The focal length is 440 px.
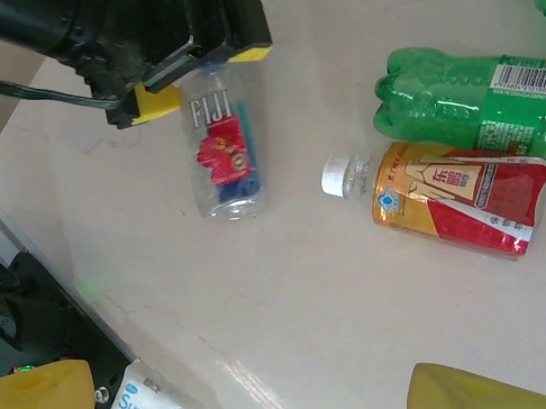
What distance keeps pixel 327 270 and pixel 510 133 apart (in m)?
0.150

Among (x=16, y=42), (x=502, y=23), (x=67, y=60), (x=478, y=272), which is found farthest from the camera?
(x=502, y=23)

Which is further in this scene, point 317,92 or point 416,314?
point 317,92

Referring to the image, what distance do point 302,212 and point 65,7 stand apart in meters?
0.214

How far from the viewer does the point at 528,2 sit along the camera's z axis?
332 mm

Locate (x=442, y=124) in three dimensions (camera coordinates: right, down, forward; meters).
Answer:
(0.105, -0.050, 0.284)

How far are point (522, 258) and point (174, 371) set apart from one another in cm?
27.5

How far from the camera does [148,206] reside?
0.415 meters

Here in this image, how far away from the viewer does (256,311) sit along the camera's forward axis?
1.145ft

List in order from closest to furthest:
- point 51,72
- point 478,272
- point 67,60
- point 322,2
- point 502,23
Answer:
1. point 67,60
2. point 478,272
3. point 502,23
4. point 322,2
5. point 51,72

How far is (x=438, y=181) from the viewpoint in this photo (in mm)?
267

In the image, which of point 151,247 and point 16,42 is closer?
point 16,42

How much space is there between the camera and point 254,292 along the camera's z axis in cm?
35.3

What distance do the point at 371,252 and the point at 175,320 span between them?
0.176 metres

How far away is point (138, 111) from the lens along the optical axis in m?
0.339

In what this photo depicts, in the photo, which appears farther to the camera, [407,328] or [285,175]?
[285,175]

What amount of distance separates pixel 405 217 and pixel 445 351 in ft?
0.315

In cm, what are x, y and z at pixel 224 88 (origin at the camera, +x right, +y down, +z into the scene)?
(-4.0, -9.3, 35.7)

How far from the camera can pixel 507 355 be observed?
28.1 centimetres

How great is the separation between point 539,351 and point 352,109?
0.697 ft

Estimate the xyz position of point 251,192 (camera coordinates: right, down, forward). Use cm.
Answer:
(-1.8, -0.9, 35.1)

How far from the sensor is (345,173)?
307 mm

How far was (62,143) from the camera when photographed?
0.482 m
